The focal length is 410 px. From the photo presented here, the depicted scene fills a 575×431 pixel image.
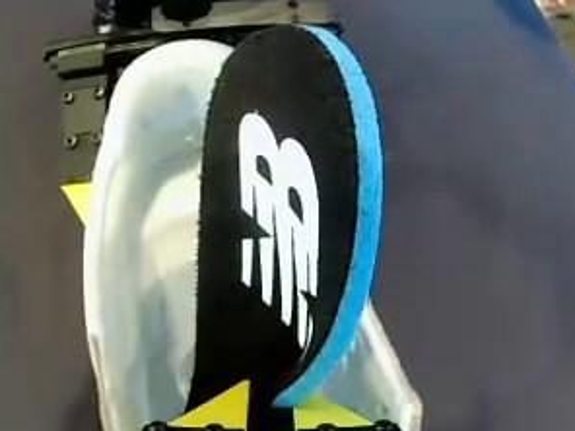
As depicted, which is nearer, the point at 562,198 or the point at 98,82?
the point at 98,82

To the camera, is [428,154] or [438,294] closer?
[438,294]

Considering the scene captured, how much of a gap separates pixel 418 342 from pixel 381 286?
3.8 cm

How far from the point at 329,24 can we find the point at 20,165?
18.4 centimetres

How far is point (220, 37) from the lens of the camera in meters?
0.157

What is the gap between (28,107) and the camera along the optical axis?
0.211 meters

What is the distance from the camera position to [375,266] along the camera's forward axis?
0.716ft

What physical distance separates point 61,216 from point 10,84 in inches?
4.13

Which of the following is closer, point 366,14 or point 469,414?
point 469,414

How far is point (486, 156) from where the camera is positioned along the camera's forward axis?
25.2cm

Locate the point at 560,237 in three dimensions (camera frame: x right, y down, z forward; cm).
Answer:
(19.5, 1.4, 24.7)

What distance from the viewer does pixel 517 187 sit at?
0.250 m

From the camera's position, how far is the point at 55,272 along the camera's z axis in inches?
7.46

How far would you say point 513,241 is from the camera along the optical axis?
238 millimetres

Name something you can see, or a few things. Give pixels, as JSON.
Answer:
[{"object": "insole", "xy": [286, 220]}]

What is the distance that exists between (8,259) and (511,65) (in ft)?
1.243

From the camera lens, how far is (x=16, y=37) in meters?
0.223

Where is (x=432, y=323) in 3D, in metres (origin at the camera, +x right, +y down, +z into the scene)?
(0.081, 0.060, 0.214)
